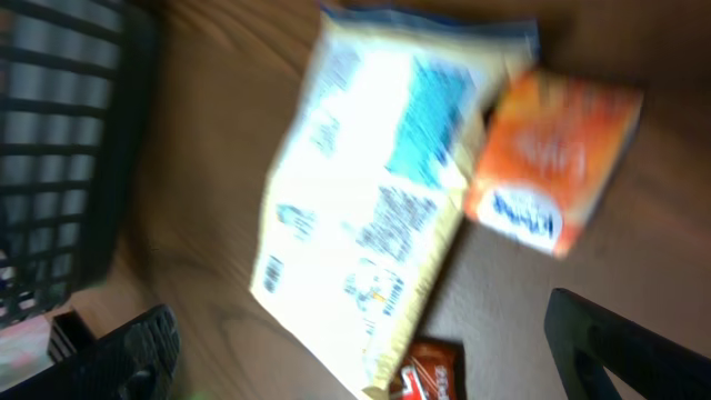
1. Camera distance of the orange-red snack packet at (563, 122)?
153 mm.
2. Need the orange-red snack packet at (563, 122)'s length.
77 mm.
